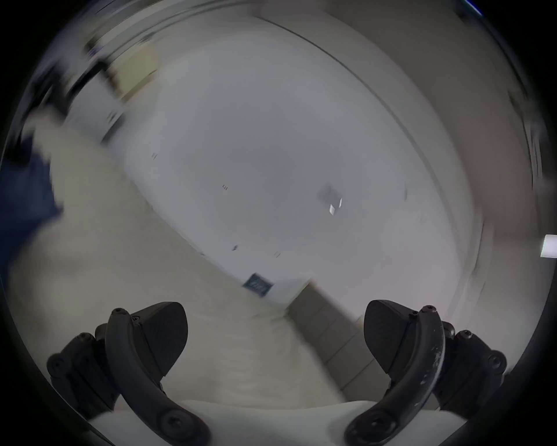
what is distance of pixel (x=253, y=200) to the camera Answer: 116 cm
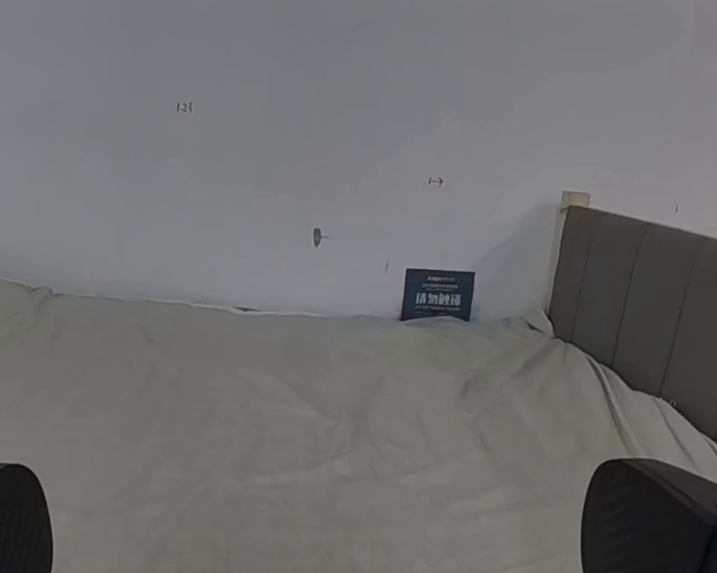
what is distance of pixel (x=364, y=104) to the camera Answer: 111 cm
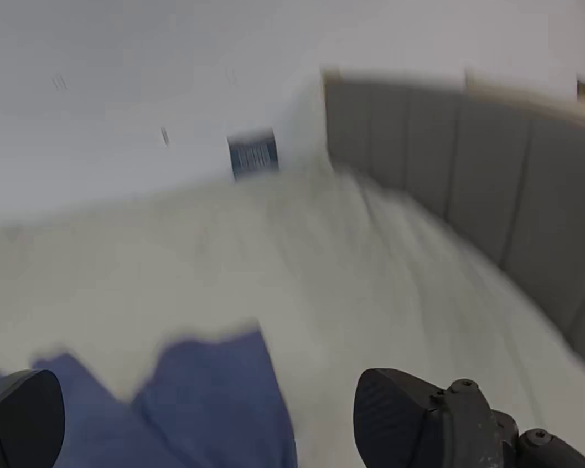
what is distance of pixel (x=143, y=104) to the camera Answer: 94 cm
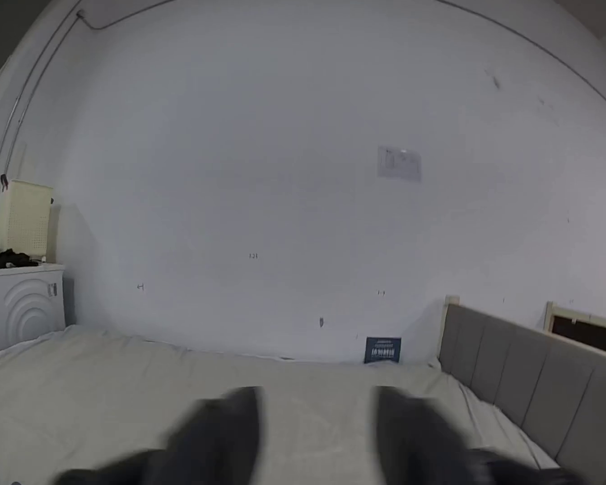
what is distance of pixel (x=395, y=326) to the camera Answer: 112 cm
